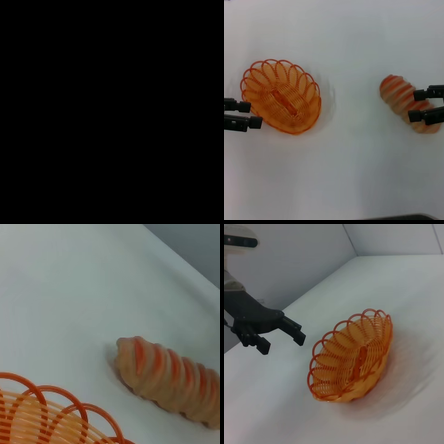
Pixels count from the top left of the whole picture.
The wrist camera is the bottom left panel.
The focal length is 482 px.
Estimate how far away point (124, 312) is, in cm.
54.1
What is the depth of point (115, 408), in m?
0.403
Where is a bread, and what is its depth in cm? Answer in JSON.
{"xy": [179, 384], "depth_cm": 41.5}
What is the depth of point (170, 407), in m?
0.431
